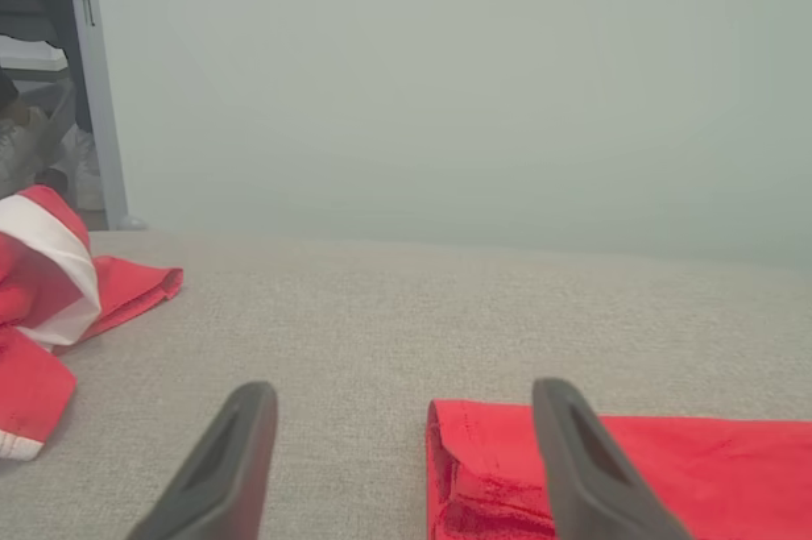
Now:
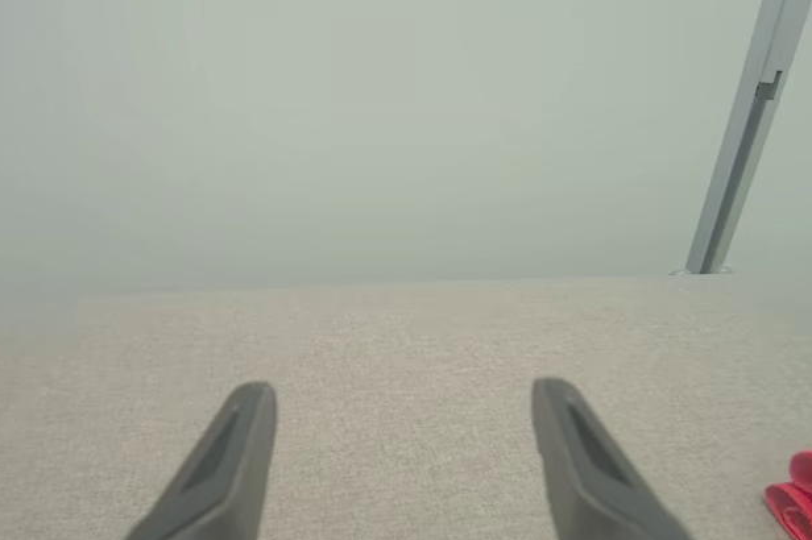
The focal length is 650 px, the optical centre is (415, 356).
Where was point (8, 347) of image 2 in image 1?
[236, 265]
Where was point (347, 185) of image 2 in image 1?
[508, 159]
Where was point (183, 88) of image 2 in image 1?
[373, 58]
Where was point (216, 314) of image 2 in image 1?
[403, 257]
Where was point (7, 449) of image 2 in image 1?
[249, 340]
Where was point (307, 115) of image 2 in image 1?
[481, 90]
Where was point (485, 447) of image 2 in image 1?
[647, 390]
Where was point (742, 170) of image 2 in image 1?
out of view
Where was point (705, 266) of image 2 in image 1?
out of view
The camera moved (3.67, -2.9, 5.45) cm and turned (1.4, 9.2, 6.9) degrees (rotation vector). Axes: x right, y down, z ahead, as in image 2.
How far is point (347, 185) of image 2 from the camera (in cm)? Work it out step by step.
Match in image 1: (508, 159)
Lens distortion: small
Corrected for the turn = (508, 159) rotated by (-1.4, -9.2, -6.9) degrees = (380, 174)
Disparity in x = 380 - 347 = 33 px
Pixels from centre = 380 - 415 = -35 px
Depth = (focal length * move right - pixels from centre * move ahead) / disparity = (650 * 3.67 - (-35) * 5.45) / 33 = (2385.5 - (-190.75)) / 33 = 2576.25 / 33 = 78.1 cm
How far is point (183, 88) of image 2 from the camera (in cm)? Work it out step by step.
Match in image 1: (373, 58)
Lens distortion: small
Corrected for the turn = (373, 58) rotated by (-1.4, -9.2, -6.9) degrees = (232, 83)
Disparity in x = 232 - 183 = 49 px
Pixels from centre = 232 - 415 = -183 px
Depth = (focal length * move right - pixels from centre * move ahead) / disparity = (650 * 3.67 - (-183) * 5.45) / 49 = (2385.5 - (-997.35)) / 49 = 3382.85 / 49 = 69.0 cm
